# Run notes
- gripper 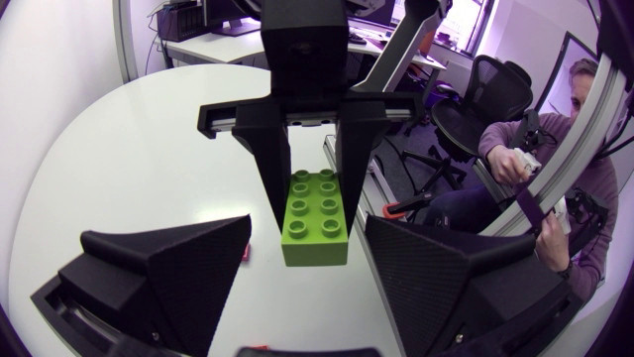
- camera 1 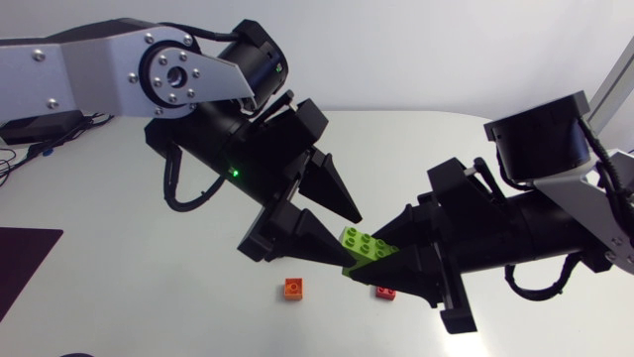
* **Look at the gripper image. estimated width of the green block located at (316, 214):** 3 cm
